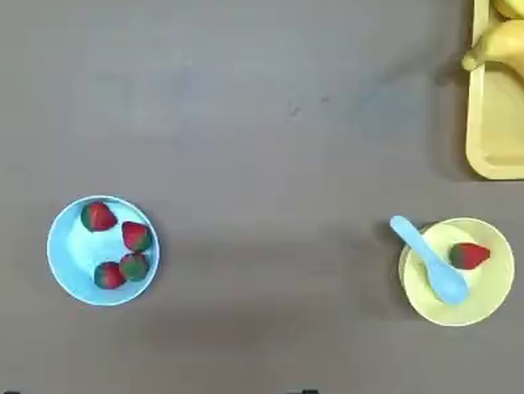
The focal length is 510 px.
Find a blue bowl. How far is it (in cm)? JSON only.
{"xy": [103, 250], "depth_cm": 57.6}
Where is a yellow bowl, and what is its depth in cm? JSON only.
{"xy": [458, 270], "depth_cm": 57.0}
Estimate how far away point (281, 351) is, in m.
0.61
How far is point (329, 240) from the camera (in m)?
0.58
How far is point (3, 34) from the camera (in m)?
0.54
